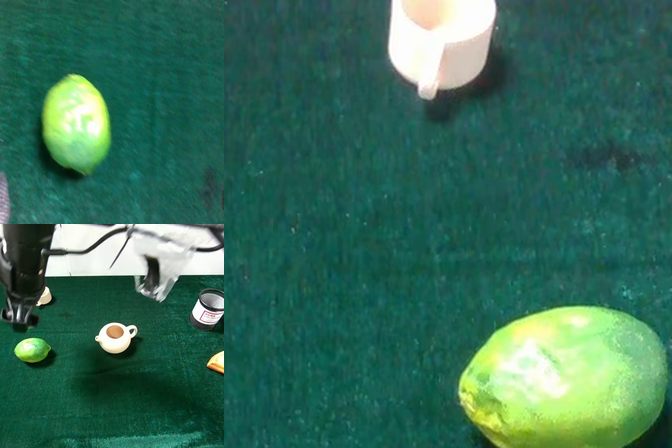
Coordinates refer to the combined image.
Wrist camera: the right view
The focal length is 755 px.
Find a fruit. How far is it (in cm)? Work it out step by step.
Pixel: (567, 382)
Endpoints: (468, 418), (665, 353)
Size in the image = √((665 − 468)² + (418 − 353)²) = 207 px
Actual size ≈ 10.1 cm
Distance = focal length × actual size / size in the image = 755 × 10.1 / 207 = 36.8 cm
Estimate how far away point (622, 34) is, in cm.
53.5
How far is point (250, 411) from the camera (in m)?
0.381
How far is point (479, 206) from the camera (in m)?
0.455
